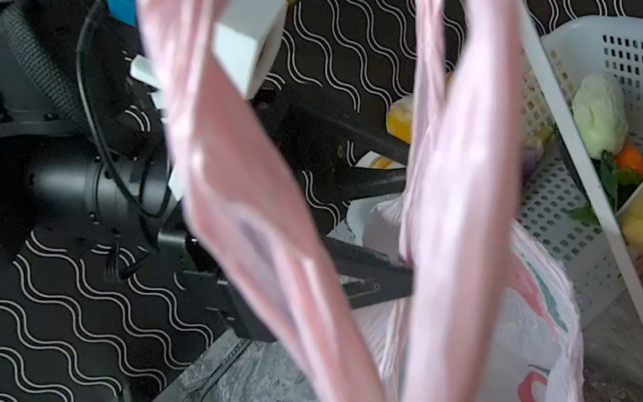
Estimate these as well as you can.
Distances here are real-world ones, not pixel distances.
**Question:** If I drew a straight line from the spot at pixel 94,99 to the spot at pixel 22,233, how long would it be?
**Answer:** 78 millimetres

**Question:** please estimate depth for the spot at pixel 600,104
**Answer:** 486 millimetres

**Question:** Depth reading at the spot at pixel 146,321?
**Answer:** 770 millimetres

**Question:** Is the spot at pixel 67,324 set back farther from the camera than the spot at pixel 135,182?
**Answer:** Yes

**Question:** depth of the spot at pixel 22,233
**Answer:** 290 millimetres

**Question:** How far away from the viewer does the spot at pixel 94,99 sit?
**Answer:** 261 millimetres

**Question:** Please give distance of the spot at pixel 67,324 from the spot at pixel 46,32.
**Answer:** 561 millimetres

